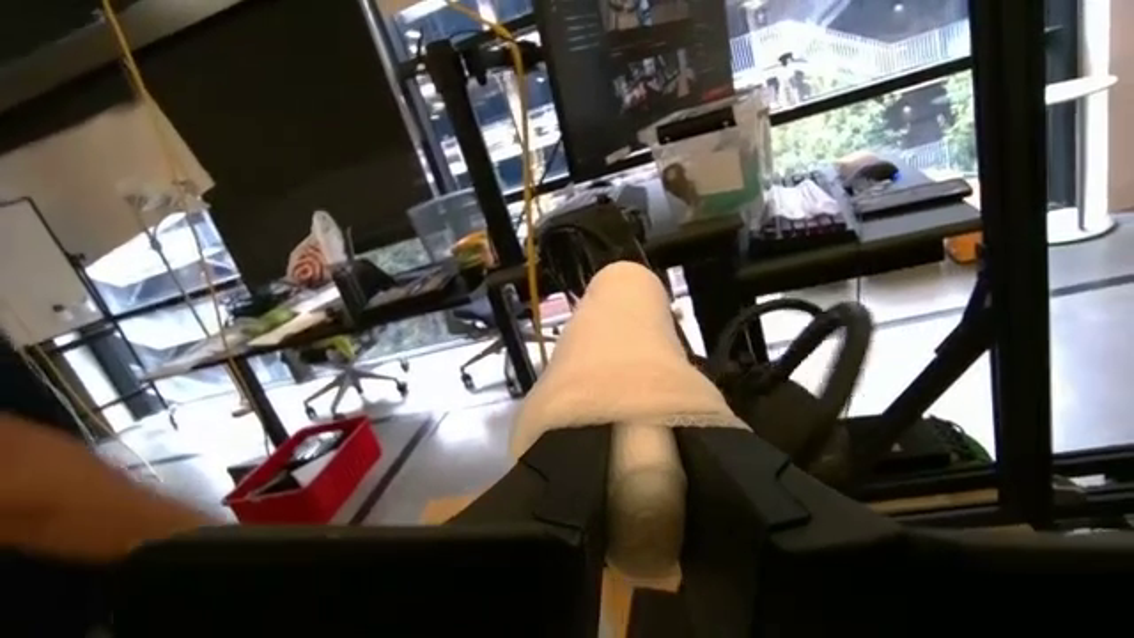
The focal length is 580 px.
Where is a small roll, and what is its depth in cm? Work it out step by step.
Pixel: (647, 475)
Edge pixels: (646, 420), (646, 578)
Size in the image = 578 - 420 = 158 px
Physical size ≈ 2.3 cm
Depth = focal length * physical size / size in the image = 580 * 2.3 / 158 = 8.4 cm
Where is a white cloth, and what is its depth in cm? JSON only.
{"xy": [621, 380], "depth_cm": 9.8}
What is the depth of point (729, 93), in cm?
122.5
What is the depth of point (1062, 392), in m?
1.698
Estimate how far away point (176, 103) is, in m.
3.275
